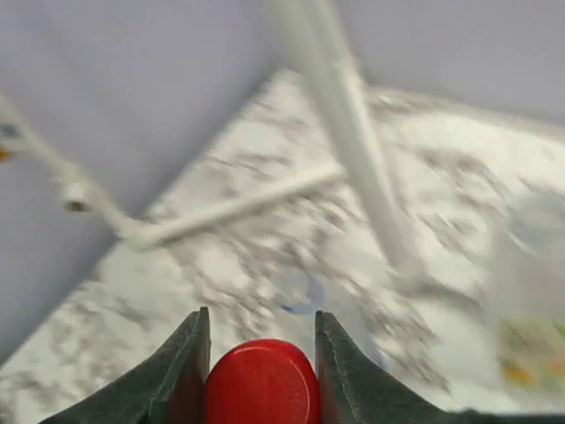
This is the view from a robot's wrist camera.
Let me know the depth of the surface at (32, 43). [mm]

approximately 692 mm

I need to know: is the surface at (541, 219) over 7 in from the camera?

yes

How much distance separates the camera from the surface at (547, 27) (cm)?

approximately 54.4 cm

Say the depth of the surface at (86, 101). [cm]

approximately 76.3 cm

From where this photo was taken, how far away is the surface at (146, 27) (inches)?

approximately 31.2 in

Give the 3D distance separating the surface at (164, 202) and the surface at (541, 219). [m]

approximately 0.635 m

